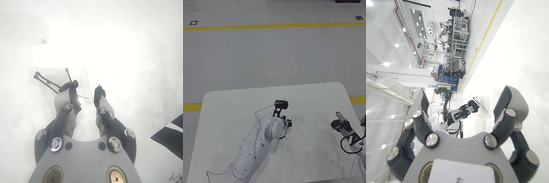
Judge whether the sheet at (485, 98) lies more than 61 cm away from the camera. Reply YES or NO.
NO
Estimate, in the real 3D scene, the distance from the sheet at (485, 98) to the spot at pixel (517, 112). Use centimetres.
32
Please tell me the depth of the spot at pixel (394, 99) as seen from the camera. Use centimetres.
560
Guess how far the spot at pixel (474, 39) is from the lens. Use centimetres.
273
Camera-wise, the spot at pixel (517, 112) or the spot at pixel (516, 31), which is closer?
spot at pixel (517, 112)
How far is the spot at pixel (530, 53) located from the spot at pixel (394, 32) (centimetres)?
660
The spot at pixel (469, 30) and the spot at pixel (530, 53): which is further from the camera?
spot at pixel (469, 30)
